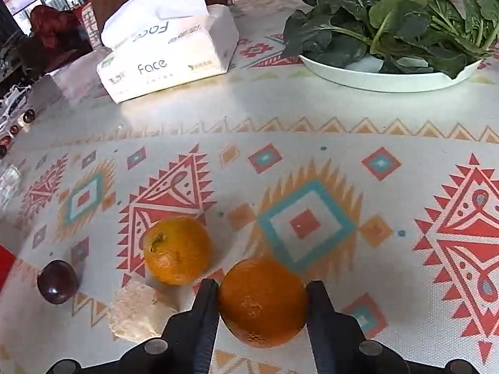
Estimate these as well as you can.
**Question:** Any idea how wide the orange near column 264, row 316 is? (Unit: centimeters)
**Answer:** I'd estimate 3.1 cm.

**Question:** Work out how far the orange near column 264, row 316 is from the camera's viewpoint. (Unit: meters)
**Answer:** I'd say 0.100 m.

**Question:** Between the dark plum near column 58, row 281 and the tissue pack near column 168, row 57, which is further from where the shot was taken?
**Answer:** The tissue pack is more distant.

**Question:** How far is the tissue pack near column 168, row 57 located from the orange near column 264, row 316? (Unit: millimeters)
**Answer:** Roughly 256 mm in a straight line.

